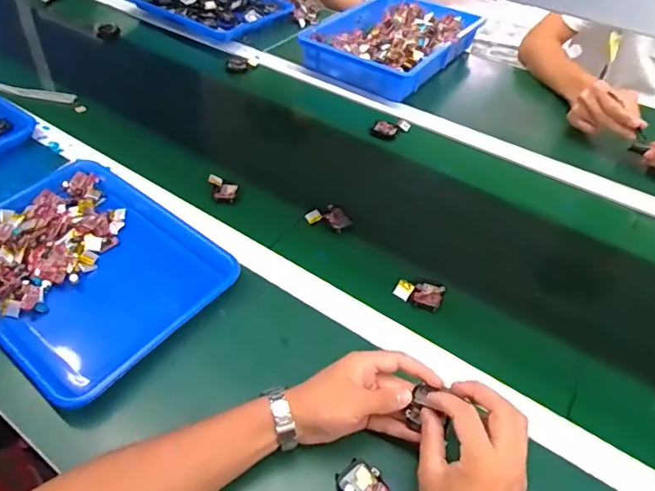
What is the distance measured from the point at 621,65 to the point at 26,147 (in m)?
1.090

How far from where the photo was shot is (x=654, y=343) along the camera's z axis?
105.8 centimetres

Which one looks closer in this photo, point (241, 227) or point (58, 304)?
point (58, 304)

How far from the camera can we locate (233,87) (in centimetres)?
105.0

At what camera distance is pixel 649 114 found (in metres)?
0.977

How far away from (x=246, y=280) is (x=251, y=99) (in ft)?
2.076

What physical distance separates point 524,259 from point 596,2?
3.333ft

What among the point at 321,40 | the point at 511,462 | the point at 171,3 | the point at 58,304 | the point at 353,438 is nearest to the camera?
the point at 511,462

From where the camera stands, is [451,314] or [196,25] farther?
[196,25]

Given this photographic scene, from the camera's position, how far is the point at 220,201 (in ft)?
2.281

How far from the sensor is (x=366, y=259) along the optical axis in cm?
62.6

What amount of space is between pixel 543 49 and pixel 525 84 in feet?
0.232

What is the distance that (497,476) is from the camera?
0.376 meters

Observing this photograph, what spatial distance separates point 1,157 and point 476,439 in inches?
29.70

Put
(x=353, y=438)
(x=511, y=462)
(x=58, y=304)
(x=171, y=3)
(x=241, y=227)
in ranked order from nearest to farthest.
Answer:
1. (x=511, y=462)
2. (x=353, y=438)
3. (x=58, y=304)
4. (x=241, y=227)
5. (x=171, y=3)

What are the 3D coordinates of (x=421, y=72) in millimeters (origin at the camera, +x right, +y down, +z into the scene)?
(165, -309, 907)

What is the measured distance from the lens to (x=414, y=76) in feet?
2.916

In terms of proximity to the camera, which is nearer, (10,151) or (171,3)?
(10,151)

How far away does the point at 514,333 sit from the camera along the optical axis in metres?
0.598

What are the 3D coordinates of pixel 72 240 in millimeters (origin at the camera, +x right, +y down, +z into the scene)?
(-320, -6, 601)

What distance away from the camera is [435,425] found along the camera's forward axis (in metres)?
0.436

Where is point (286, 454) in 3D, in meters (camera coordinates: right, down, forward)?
(-0.039, 0.194, 0.460)

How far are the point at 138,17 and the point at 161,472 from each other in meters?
1.039
